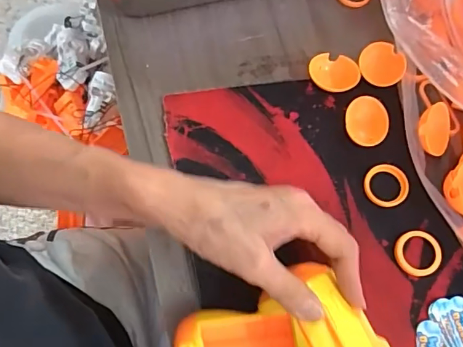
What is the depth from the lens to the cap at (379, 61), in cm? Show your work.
Opposite edges: (358, 63), (406, 63)
Actual size parallel to the image plane ≈ 4.2 cm
Apparent size = 406 - 358 = 48 px
Focal length ≈ 470 px
Depth = focal length × actual size / apparent size = 470 × 4.2 / 48 = 41.1 cm
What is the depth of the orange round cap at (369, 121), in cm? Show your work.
Opposite edges: (366, 95), (366, 147)
Actual size parallel to the image plane ≈ 4.4 cm
Apparent size = 147 - 95 = 52 px
Depth = focal length × actual size / apparent size = 470 × 4.4 / 52 = 39.8 cm
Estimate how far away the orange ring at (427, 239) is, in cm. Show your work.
Opposite edges: (393, 253), (442, 253)
Actual size parallel to the image plane ≈ 3.8 cm
Apparent size = 442 - 393 = 49 px
Depth = focal length × actual size / apparent size = 470 × 3.8 / 49 = 36.4 cm
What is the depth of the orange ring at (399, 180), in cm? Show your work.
Opposite edges: (363, 186), (409, 186)
Actual size parallel to the image plane ≈ 3.8 cm
Apparent size = 409 - 363 = 46 px
Depth = focal length × actual size / apparent size = 470 × 3.8 / 46 = 38.8 cm
